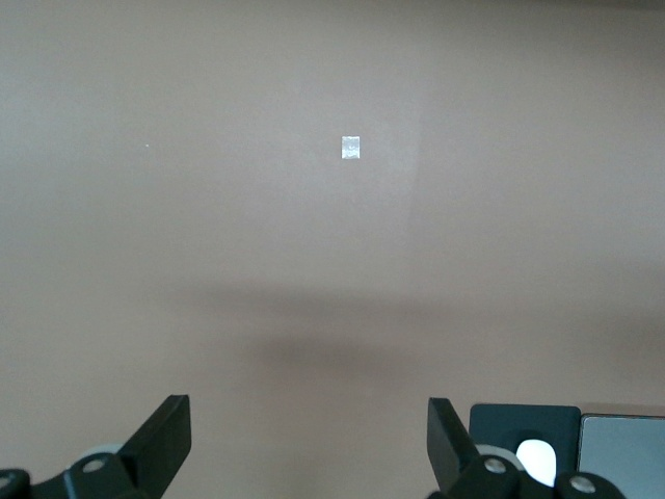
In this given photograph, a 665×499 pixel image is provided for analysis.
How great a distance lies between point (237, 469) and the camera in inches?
23.73

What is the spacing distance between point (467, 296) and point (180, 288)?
0.409 metres

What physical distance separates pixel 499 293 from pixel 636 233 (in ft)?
0.681

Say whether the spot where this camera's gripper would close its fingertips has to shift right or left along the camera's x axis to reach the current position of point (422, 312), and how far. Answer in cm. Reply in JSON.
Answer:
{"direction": "right", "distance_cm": 13.4}

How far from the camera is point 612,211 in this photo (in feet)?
1.825

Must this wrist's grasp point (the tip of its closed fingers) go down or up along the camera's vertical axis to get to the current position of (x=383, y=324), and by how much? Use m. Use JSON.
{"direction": "down", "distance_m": 0.039}

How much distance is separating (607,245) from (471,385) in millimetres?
275

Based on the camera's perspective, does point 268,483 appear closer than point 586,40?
No

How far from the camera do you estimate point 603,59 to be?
1.750ft

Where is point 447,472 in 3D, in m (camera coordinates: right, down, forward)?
(0.034, 0.067, 0.123)

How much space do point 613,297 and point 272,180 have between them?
51.0 centimetres

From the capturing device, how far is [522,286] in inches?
22.41

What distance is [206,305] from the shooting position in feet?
1.889

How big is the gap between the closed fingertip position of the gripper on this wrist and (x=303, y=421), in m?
0.469

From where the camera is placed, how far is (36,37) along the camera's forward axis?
537 mm

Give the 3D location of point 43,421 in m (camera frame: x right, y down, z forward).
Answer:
(-0.438, 0.250, 0.597)

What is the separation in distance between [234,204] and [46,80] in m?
0.303

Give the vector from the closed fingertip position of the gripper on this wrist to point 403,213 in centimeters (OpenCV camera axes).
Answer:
(10.4, -11.8, 39.5)

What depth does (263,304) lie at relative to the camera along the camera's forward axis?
0.575 metres

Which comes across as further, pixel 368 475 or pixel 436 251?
pixel 368 475

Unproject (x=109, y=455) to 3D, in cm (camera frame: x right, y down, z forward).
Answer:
(-6.2, 5.5, 10.9)

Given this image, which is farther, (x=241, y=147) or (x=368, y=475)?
(x=368, y=475)

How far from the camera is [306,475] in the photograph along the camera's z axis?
1.978ft

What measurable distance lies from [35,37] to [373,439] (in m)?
0.729

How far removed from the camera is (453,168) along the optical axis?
55.2cm
